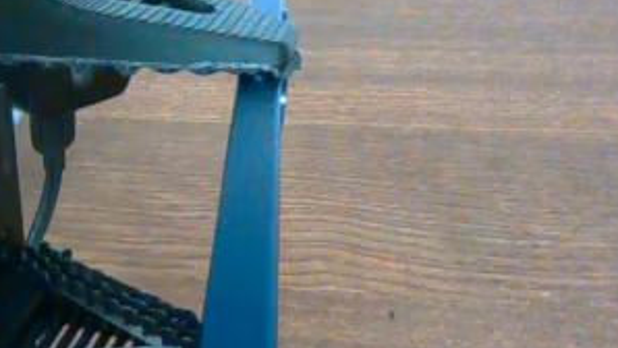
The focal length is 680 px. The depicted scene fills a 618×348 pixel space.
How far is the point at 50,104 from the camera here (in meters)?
0.198

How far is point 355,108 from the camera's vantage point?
0.431 meters

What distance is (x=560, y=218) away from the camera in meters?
0.393

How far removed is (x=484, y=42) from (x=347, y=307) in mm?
206

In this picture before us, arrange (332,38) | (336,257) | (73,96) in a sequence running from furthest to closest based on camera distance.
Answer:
(332,38) → (336,257) → (73,96)

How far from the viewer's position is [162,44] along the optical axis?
11.3 cm

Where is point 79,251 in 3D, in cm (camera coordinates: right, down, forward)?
(-13.2, 4.5, 37.4)

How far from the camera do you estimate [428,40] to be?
46.2 cm

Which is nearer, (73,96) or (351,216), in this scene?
(73,96)

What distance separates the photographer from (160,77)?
44.2cm

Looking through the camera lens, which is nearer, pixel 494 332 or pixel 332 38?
pixel 494 332

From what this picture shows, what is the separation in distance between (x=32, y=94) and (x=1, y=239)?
4.5cm

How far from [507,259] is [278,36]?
0.945 ft

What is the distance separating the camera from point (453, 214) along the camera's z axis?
1.289ft

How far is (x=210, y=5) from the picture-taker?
0.126 meters

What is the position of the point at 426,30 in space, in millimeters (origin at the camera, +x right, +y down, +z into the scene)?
(75, -94, 466)

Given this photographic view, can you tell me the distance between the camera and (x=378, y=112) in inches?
16.90

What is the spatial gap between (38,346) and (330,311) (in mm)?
216

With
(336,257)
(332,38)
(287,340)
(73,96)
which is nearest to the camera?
(73,96)

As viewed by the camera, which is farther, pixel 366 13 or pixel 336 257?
pixel 366 13

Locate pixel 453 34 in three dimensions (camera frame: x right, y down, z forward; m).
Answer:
(0.092, -0.090, 0.464)

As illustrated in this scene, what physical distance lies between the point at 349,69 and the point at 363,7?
5.5cm

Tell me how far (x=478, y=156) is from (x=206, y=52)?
31.9 centimetres
